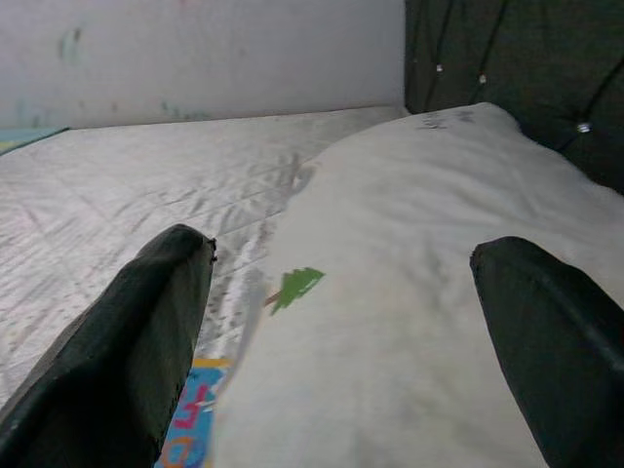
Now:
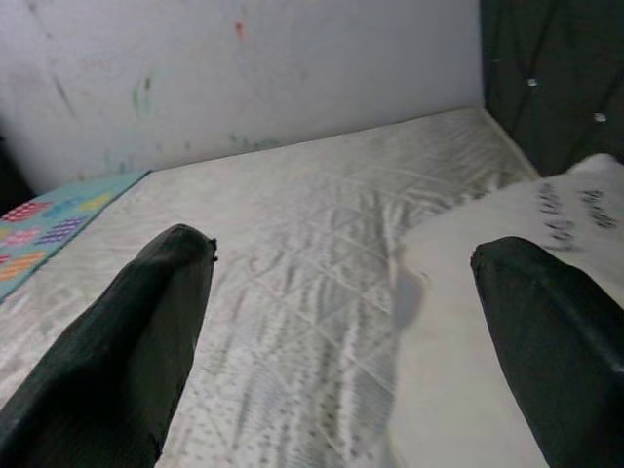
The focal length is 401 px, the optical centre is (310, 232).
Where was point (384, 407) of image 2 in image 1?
hidden
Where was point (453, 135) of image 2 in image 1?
[374, 121]
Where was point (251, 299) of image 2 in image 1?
[154, 220]
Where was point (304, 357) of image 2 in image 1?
hidden
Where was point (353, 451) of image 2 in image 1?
[232, 323]
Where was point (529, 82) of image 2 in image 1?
[437, 67]
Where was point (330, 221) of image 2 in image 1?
[247, 170]
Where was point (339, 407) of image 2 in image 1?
[226, 293]
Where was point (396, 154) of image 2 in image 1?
[320, 130]
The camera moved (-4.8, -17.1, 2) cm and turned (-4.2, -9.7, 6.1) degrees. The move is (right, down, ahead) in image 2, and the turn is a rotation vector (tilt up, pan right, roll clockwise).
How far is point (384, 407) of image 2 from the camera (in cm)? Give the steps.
Same point in image 1: hidden, so can't triangulate
Estimated depth ~ 48.2 cm
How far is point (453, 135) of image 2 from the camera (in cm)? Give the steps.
Same point in image 1: (374, 121)
Lens distortion: small
Corrected for the turn = (374, 121) rotated by (4.2, 9.7, -6.1) degrees = (434, 73)
Parallax in y = 73 - 135 = -62 px
Pixels from centre = 73 - 232 = -159 px
Depth = (focal length * move down - pixels from centre * move ahead) / parallax = (401 * (-17.1) - (-159) * 2) / (-62) = (-6857.1 - (-318)) / (-62) = -6539.1 / (-62) = 105.5 cm
